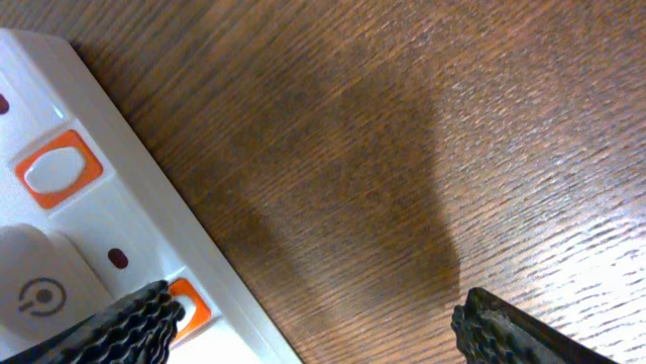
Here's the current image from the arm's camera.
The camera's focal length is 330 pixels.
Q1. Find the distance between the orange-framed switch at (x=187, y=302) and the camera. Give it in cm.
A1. approximately 10.0 cm

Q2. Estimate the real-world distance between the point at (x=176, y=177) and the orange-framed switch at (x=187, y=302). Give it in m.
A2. approximately 0.042 m

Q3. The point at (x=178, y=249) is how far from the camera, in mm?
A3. approximately 100 mm

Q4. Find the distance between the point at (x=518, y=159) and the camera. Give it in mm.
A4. approximately 90 mm

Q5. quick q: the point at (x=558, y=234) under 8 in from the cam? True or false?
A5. true

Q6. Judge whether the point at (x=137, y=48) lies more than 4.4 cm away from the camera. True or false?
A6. true

